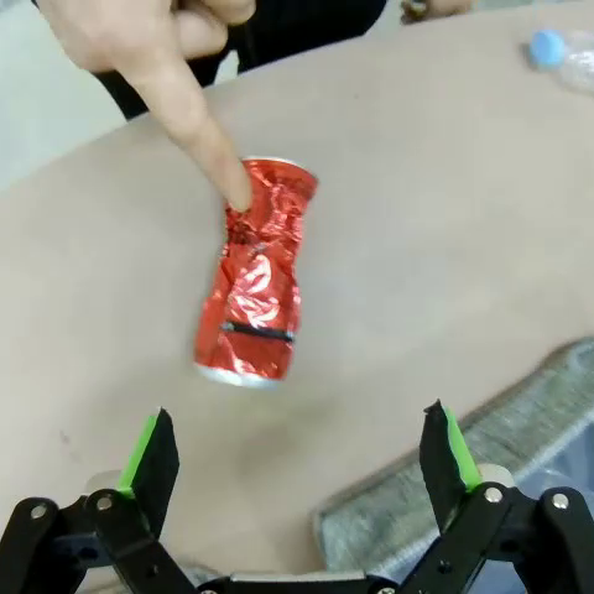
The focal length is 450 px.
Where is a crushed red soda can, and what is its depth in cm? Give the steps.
Position in the image: (256, 287)
Endpoints: (235, 384), (282, 160)
Apparent size = √((282 - 235)² + (384 - 160)²) = 229 px
True size ≈ 12.1 cm
Distance from the camera = focal length · true size / apparent size = 450 · 12.1 / 229 = 23.8 cm
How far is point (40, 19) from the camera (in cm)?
110.6
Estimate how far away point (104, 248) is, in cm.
27.2
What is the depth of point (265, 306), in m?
0.235
